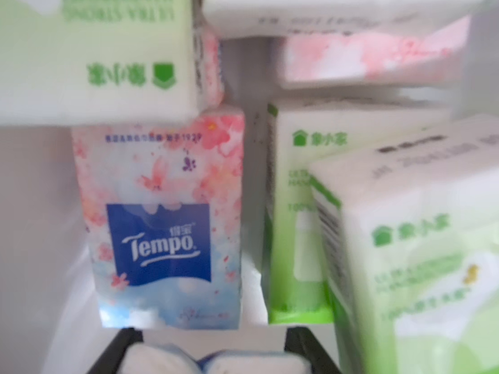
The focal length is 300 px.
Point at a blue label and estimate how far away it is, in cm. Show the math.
Position in the image: (162, 241)
Opposite edges: (112, 245), (209, 242)
Size in pixels = sqrt((209 - 112)^2 + (245 - 242)^2) = 97 px
Physical size: about 3.2 cm
Depth = focal length * physical size / size in pixels = 300 * 3.2 / 97 = 9.9 cm
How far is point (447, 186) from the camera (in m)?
0.063
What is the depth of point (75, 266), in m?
0.124
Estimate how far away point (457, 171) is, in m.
0.065
